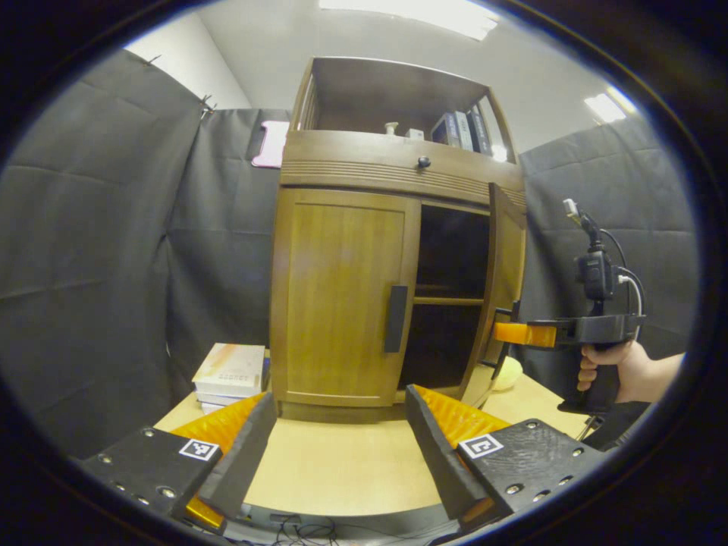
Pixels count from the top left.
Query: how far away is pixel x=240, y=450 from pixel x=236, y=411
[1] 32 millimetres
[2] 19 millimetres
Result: 1
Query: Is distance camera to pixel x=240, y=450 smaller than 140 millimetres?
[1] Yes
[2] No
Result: 1
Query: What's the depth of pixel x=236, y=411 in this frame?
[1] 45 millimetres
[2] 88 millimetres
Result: 2
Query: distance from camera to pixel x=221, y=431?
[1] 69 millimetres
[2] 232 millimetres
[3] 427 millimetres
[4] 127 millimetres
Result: 1
